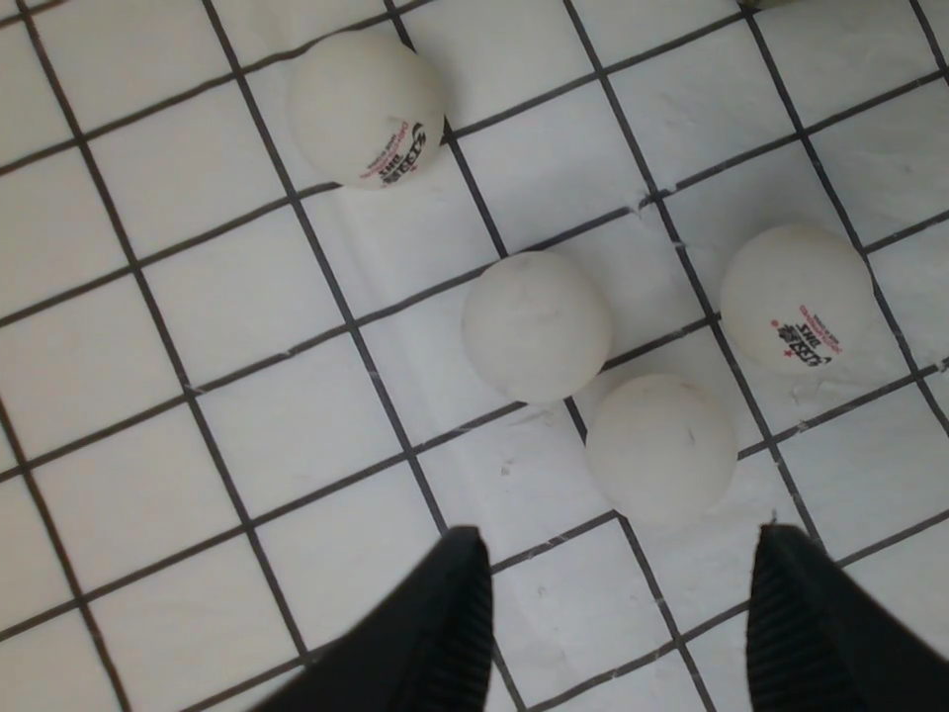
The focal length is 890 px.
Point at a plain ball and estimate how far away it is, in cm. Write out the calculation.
Position in the image: (537, 322)
Edges: (482, 274), (589, 381)
Size in the image = √((589 - 482)² + (381 - 274)²) = 151 px
Actual size ≈ 3.9 cm
Depth = focal length × actual size / size in the image = 890 × 3.9 / 151 = 23.0 cm
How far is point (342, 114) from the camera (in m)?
0.222
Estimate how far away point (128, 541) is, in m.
0.242
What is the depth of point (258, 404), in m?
0.248
